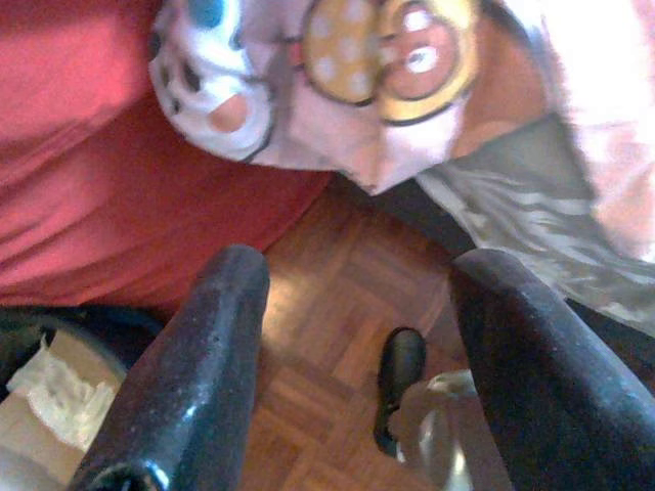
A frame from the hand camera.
1. What is the Euclidean distance between the wooden floor at column 338, row 308 and the red cushion at column 113, row 205? Give it in centimeters.
41.7
2. Does the camera see the wooden floor at column 338, row 308 from a shorter distance than the red cushion at column 113, row 205? Reply YES or NO.
NO
3. Would you say the surface at column 513, row 60 lies more than 8cm from where the camera is? Reply YES or NO.
YES
4. Say the depth of the surface at column 557, row 370. Give it in centimeters.
6.2
5. Estimate how far from the lens the surface at column 302, row 65 is. Give it in centimeters.
23.7
6. Is the surface at column 512, row 31 nearer the camera than the surface at column 300, row 34 is? Reply YES or NO.
YES
